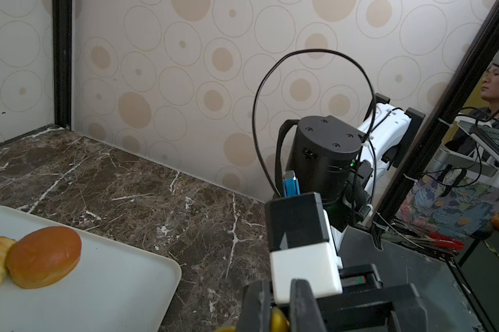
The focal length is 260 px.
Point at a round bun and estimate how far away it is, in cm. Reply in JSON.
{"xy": [45, 255], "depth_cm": 41.1}
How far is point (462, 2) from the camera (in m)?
0.591
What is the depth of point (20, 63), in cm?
64.4
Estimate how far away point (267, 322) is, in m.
0.074
